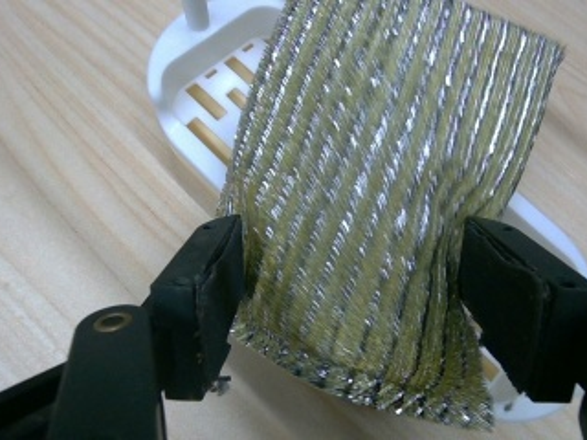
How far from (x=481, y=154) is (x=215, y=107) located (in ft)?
0.290

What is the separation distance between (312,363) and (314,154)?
0.052m

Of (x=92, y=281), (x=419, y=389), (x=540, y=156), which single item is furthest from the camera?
(x=540, y=156)

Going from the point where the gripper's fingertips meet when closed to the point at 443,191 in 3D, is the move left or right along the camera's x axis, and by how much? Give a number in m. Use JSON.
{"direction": "right", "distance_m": 0.021}

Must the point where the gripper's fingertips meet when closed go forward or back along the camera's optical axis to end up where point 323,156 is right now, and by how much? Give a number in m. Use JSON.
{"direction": "back", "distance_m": 0.018}

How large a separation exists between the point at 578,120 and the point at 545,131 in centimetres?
1.8

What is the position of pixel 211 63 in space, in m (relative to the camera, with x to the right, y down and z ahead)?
(-0.029, -0.056, 0.143)

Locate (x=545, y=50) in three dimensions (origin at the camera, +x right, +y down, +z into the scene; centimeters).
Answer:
(7.1, -4.8, 10.7)

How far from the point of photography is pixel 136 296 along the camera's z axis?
0.133m

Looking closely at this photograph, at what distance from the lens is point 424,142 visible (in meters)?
0.109

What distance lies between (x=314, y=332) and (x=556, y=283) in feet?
0.187

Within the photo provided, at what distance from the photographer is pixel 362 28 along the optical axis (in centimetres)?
11.6

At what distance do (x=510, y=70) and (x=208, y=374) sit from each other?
0.374 ft

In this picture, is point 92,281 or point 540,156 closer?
point 92,281

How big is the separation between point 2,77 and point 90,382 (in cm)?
15.2

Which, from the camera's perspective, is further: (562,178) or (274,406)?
(562,178)

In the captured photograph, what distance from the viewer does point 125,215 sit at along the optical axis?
0.141m

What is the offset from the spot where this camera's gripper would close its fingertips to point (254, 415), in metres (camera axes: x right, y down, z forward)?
(-0.027, 0.054, 0.012)

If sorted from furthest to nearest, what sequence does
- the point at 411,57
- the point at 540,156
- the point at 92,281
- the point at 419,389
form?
the point at 540,156 > the point at 92,281 > the point at 411,57 > the point at 419,389

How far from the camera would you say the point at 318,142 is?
0.095m

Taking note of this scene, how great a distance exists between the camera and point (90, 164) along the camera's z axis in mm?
147

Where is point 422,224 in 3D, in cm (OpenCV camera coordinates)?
(3.0, 0.1, 9.1)

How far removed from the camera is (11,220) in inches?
5.49

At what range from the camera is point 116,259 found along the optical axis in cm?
13.7

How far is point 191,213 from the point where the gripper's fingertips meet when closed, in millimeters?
60

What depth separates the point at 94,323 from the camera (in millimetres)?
64

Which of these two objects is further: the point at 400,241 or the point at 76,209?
the point at 76,209
